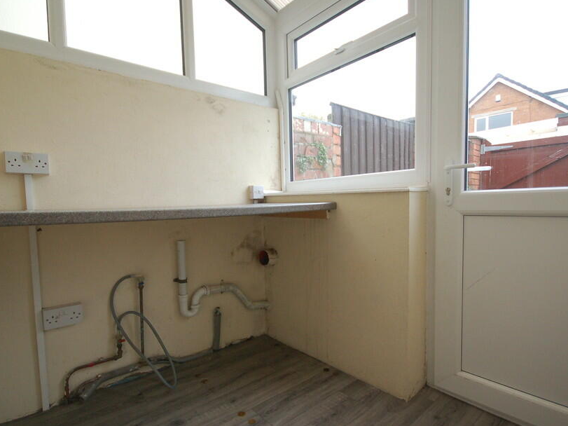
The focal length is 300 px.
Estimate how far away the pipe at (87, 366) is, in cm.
148.3
